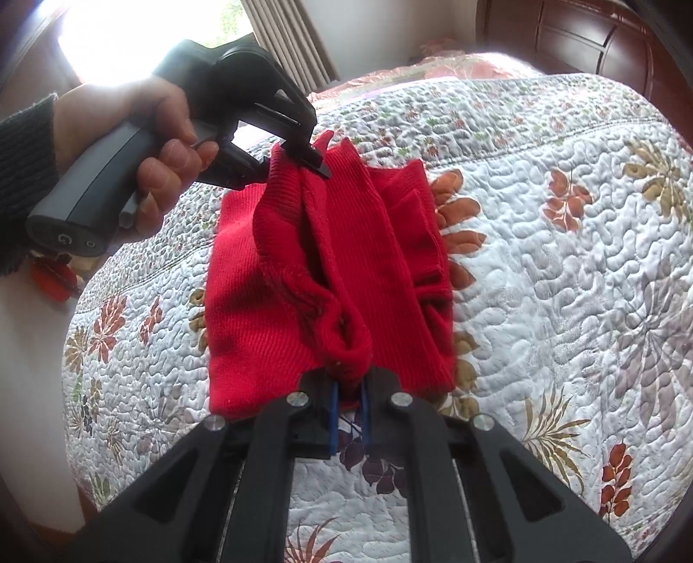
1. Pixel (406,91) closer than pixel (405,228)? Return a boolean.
False
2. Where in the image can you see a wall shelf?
Not in this picture
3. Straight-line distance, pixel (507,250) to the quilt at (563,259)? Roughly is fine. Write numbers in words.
Six centimetres
